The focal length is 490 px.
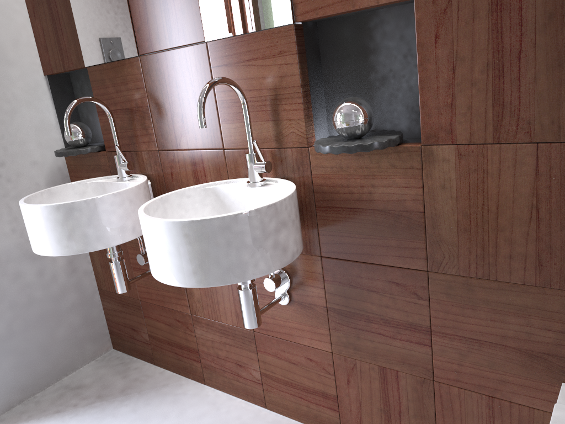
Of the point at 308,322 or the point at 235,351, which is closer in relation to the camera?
the point at 308,322

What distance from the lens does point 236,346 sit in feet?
5.81

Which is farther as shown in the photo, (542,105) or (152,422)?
(152,422)

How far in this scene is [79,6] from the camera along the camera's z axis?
1.72m

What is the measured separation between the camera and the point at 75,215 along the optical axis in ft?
4.88

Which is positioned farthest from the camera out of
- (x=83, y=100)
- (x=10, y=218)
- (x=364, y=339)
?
(x=10, y=218)

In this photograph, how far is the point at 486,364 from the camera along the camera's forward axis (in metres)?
1.20

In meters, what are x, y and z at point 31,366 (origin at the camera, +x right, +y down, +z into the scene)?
(-1.04, 0.64, 2.03)

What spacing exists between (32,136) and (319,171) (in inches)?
51.3

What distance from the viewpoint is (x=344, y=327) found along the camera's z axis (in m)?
1.44

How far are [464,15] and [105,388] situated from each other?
6.21ft

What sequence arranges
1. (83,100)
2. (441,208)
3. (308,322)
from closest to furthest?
(441,208)
(308,322)
(83,100)

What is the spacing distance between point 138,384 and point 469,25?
1.80m

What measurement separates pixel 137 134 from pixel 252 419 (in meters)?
1.09

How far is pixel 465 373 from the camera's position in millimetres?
1243

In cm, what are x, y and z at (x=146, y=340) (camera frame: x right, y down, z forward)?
(-59, 56, 213)

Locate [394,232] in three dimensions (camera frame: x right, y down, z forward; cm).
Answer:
(28, 5, 125)

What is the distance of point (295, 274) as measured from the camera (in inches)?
58.8

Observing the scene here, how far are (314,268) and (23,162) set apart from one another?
1.30 m

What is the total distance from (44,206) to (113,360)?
1.04 metres

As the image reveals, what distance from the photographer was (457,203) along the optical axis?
1125 millimetres

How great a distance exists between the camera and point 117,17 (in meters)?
1.62

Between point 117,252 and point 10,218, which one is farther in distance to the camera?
point 10,218
